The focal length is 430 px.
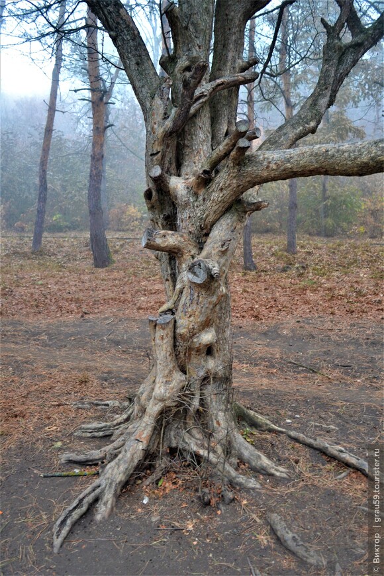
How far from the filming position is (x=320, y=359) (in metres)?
7.15

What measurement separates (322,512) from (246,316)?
662 centimetres

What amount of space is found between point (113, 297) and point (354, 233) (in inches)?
513

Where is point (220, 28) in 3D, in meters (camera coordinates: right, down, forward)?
(0.30, -2.76, 4.55)

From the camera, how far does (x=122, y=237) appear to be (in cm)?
2183

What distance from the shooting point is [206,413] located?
3953 millimetres

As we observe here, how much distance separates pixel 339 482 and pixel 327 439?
0.74m

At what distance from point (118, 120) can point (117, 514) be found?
44861 millimetres

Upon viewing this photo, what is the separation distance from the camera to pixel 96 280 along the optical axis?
1447 centimetres

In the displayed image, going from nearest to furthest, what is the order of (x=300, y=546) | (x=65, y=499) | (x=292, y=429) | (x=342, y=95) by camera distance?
1. (x=300, y=546)
2. (x=65, y=499)
3. (x=292, y=429)
4. (x=342, y=95)

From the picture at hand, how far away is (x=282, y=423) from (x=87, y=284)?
1028cm

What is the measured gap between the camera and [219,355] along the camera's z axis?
4.10 m

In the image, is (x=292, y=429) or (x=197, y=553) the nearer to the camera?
(x=197, y=553)

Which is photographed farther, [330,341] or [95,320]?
[95,320]

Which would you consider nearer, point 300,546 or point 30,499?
point 300,546

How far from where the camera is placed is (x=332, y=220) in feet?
66.2

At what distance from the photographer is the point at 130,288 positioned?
43.3ft

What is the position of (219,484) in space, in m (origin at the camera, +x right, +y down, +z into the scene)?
(0.23, 1.63, 3.54)

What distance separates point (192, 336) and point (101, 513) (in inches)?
61.8

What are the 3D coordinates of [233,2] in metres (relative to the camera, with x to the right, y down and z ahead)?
(0.43, -2.99, 4.48)

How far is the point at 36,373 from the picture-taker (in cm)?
650

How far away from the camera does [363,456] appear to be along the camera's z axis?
13.2ft

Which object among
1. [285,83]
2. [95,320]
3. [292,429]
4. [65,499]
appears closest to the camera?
[65,499]
